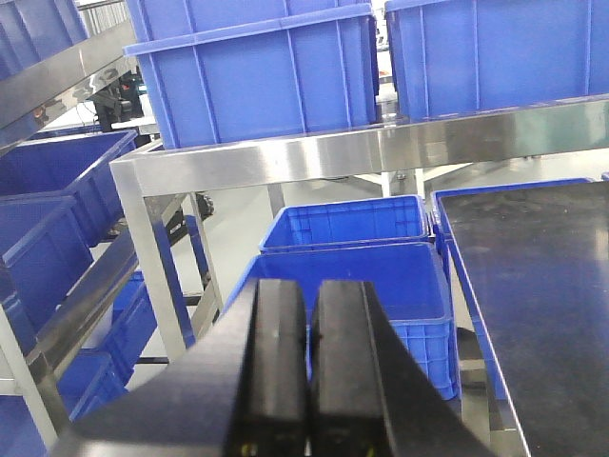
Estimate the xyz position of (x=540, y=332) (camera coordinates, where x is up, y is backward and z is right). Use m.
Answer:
(-0.092, -0.347, 0.179)

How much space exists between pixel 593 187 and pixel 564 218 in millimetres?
105

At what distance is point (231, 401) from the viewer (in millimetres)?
68

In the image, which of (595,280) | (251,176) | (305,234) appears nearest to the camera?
(595,280)

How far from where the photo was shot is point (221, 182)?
660 millimetres

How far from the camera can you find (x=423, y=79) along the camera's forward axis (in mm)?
632

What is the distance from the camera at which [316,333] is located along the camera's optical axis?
96mm

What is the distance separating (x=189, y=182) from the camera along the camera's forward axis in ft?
2.184

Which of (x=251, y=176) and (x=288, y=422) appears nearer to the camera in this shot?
(x=288, y=422)

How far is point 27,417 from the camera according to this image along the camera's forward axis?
1216mm

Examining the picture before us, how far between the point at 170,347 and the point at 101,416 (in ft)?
2.482

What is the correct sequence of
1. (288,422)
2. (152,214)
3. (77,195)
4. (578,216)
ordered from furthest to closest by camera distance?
(77,195)
(152,214)
(578,216)
(288,422)

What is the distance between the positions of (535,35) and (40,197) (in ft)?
3.282

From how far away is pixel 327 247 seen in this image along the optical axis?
1129 millimetres

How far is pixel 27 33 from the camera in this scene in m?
1.058

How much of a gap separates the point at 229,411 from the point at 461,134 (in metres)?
0.576

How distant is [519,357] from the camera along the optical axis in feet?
1.064

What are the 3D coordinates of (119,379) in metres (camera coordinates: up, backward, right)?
(-0.429, -1.173, -0.436)

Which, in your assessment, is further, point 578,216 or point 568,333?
point 578,216

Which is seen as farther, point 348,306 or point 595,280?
point 595,280

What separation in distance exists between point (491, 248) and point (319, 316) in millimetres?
424

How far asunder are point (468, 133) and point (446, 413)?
1.840ft

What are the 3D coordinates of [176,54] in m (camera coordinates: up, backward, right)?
(0.212, -0.658, -0.165)
